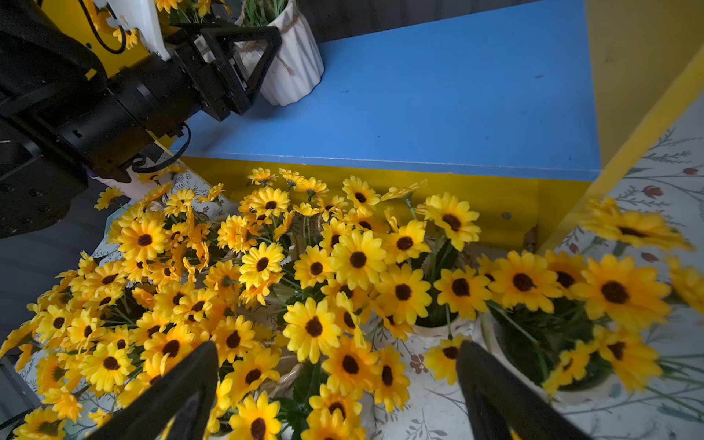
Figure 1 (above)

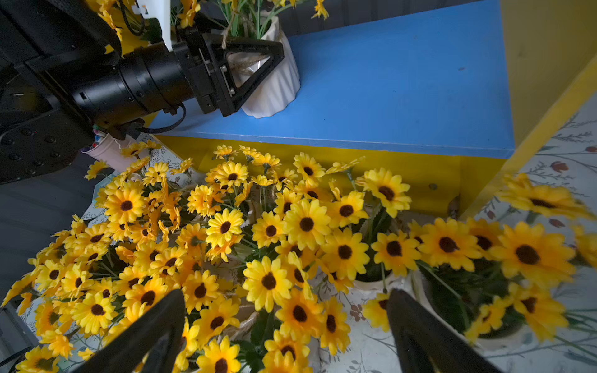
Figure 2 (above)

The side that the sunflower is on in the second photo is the right.
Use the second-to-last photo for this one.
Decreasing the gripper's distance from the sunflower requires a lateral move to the right.
